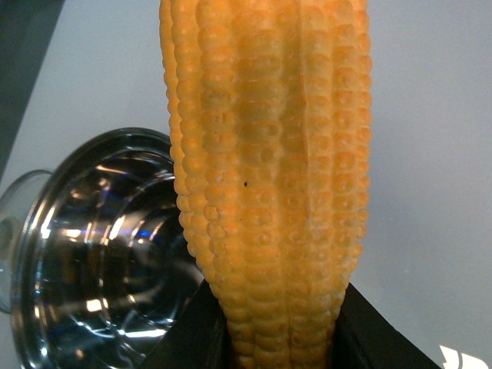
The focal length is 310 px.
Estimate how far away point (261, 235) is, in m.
0.063
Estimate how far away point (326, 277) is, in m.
0.065
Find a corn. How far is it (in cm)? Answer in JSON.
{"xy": [269, 177], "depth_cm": 6.2}
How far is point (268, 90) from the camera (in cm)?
6.0
